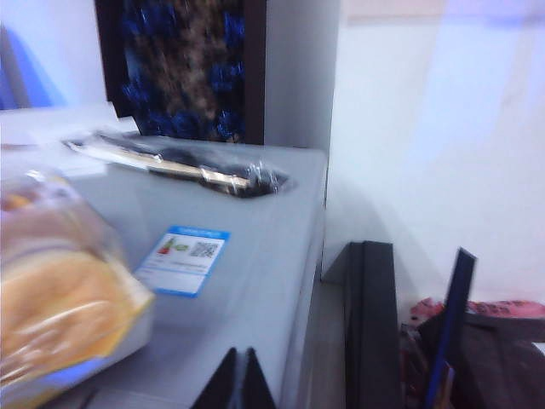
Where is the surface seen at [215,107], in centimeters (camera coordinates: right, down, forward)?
(-8.9, -13.7, 55.8)

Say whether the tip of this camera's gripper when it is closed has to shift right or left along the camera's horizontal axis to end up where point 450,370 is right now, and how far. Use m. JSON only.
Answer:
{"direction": "right", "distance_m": 0.159}

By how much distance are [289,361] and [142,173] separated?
230 mm

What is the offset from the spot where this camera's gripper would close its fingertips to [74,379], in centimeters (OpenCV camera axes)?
(-7.1, 3.3, 5.8)

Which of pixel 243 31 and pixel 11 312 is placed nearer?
pixel 11 312

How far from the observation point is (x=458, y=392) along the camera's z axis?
376 millimetres

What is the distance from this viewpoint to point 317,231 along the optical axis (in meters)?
0.303

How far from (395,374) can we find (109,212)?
30.5 cm

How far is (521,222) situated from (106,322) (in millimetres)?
541

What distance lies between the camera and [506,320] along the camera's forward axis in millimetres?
472

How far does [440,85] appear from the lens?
1.481ft

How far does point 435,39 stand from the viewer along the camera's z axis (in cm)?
42.9

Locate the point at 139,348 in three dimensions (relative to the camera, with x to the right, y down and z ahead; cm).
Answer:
(-6.7, 7.0, 18.9)

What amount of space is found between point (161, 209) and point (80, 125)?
0.707ft

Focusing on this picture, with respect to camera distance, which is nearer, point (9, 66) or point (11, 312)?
point (11, 312)

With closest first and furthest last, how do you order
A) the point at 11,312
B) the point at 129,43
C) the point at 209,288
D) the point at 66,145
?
the point at 11,312 → the point at 209,288 → the point at 66,145 → the point at 129,43

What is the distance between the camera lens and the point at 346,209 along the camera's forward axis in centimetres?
55.7

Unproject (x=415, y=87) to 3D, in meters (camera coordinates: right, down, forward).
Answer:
(0.163, -0.136, 0.457)

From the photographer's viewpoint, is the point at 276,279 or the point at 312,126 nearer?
the point at 276,279

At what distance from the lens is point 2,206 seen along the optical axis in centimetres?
17.7

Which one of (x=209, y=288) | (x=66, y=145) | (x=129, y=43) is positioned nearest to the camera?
(x=209, y=288)

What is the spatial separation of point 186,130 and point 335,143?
8.37 inches

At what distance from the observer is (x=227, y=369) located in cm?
8.6

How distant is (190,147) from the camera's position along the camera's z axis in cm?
38.8

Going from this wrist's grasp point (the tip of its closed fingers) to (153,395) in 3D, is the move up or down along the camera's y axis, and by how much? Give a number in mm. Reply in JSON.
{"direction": "down", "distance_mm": 46}

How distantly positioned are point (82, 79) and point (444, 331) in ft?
2.375

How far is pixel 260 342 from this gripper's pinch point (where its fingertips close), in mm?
101
